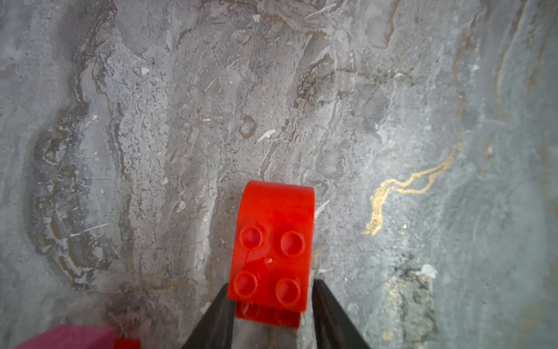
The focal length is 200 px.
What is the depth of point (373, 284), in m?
0.107
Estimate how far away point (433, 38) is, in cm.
12.4
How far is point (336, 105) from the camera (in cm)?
12.3
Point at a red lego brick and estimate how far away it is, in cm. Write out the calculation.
Pixel: (272, 252)
Opposite edges: (235, 241), (311, 250)
Size in the image = sqrt((311 - 235)^2 + (250 - 241)^2) = 77 px
Actual size: about 2.9 cm
Depth = focal length * actual size / size in the image = 200 * 2.9 / 77 = 7.5 cm
